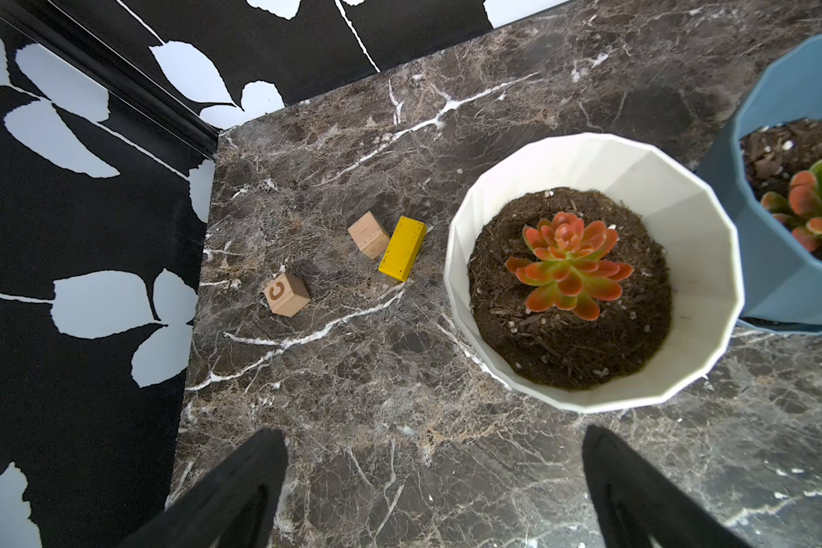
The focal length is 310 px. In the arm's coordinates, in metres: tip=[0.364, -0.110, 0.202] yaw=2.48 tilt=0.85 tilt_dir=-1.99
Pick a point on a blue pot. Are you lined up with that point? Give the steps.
Blue pot: at (786, 283)
Going straight down, the gripper lands at: (488, 406)
Offset right in the picture ≈ 0.158 m
Offset up in the picture ≈ 0.058 m
Picture right, in the arm's axes = (cos(yaw), sin(yaw)) = (cos(2.48), sin(2.48)) = (-0.789, 0.614)
Picture up, in the arm's axes = (-sin(yaw), cos(yaw)) = (-0.614, -0.789)
Move = offset right * picture right + offset up * picture up = 0.158 * (-0.789, 0.614) + 0.058 * (-0.614, -0.789) = (-0.160, 0.051) m
Target = tip + move = (0.364, -0.110) + (-0.160, 0.051) = (0.204, -0.059) m
Length of the move = sqrt((-0.160)^2 + 0.051^2) = 0.168 m
Lined up (within 0.02 m)? 0.168 >= 0.02, so no
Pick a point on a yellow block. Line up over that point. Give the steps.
Yellow block: at (408, 237)
Going straight down, the gripper lands at: (488, 406)
Offset right in the picture ≈ -0.069 m
Offset up in the picture ≈ 0.148 m
Picture right, in the arm's axes = (cos(yaw), sin(yaw)) = (cos(2.48), sin(2.48)) = (-0.789, 0.614)
Picture up, in the arm's axes = (-sin(yaw), cos(yaw)) = (-0.614, -0.789)
Move = offset right * picture right + offset up * picture up = -0.069 * (-0.789, 0.614) + 0.148 * (-0.614, -0.789) = (-0.036, -0.159) m
Target = tip + move = (0.364, -0.110) + (-0.036, -0.159) = (0.328, -0.269) m
Length of the move = sqrt((-0.036)^2 + (-0.159)^2) = 0.163 m
Lined up to begin with (within 0.02 m)? 0.163 >= 0.02, so no
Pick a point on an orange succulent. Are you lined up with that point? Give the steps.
Orange succulent: at (572, 277)
Going straight down, the gripper lands at: (488, 406)
Offset right in the picture ≈ 0.061 m
Offset up in the picture ≈ 0.068 m
Picture right, in the arm's axes = (cos(yaw), sin(yaw)) = (cos(2.48), sin(2.48)) = (-0.789, 0.614)
Picture up, in the arm's axes = (-sin(yaw), cos(yaw)) = (-0.614, -0.789)
Move = offset right * picture right + offset up * picture up = 0.061 * (-0.789, 0.614) + 0.068 * (-0.614, -0.789) = (-0.090, -0.016) m
Target = tip + move = (0.364, -0.110) + (-0.090, -0.016) = (0.274, -0.126) m
Length of the move = sqrt((-0.090)^2 + (-0.016)^2) = 0.091 m
Lined up (within 0.02 m)? 0.091 >= 0.02, so no
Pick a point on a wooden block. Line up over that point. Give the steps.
Wooden block: at (285, 293)
Going straight down, the gripper lands at: (488, 406)
Offset right in the picture ≈ -0.196 m
Offset up in the picture ≈ 0.099 m
Picture right, in the arm's axes = (cos(yaw), sin(yaw)) = (cos(2.48), sin(2.48)) = (-0.789, 0.614)
Picture up, in the arm's axes = (-sin(yaw), cos(yaw)) = (-0.614, -0.789)
Move = offset right * picture right + offset up * picture up = -0.196 * (-0.789, 0.614) + 0.099 * (-0.614, -0.789) = (0.094, -0.198) m
Target = tip + move = (0.364, -0.110) + (0.094, -0.198) = (0.458, -0.308) m
Length of the move = sqrt(0.094^2 + (-0.198)^2) = 0.219 m
Lined up to begin with (within 0.02 m)? 0.219 >= 0.02, so no
